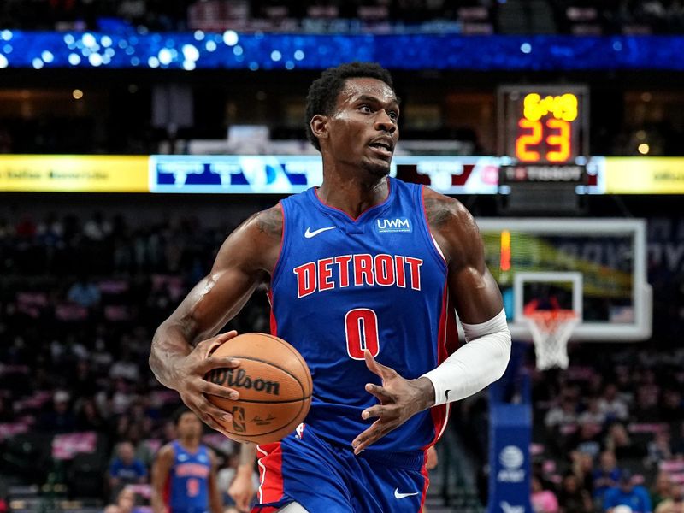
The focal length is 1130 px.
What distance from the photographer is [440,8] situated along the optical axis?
1947cm

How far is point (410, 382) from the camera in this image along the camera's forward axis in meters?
3.35

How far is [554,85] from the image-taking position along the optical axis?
1312 cm

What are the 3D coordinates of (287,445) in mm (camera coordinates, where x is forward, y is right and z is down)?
(3639, -175, 606)

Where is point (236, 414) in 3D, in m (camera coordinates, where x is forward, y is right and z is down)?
(3.32, -0.31, 0.46)

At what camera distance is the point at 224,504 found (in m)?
11.5

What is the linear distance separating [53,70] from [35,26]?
1.19 m

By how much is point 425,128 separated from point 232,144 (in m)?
5.63

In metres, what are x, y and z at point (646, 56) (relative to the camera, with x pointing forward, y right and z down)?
(18.06, 4.87, -3.19)

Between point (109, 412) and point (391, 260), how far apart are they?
13.5m

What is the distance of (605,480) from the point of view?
13156 millimetres

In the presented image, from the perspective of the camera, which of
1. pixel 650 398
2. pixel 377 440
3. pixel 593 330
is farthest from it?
pixel 650 398

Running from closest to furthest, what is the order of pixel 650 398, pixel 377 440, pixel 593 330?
pixel 377 440, pixel 593 330, pixel 650 398

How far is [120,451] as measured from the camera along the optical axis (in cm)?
1330

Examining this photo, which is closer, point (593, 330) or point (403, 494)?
point (403, 494)

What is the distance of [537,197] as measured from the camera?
1248 cm

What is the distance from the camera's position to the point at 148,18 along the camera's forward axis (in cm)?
1894

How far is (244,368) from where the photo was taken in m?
3.33

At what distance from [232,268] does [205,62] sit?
1506cm

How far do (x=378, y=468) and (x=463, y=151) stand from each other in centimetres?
1412

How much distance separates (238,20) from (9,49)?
3.70 metres

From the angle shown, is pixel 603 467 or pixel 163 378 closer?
pixel 163 378

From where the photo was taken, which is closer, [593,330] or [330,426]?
[330,426]
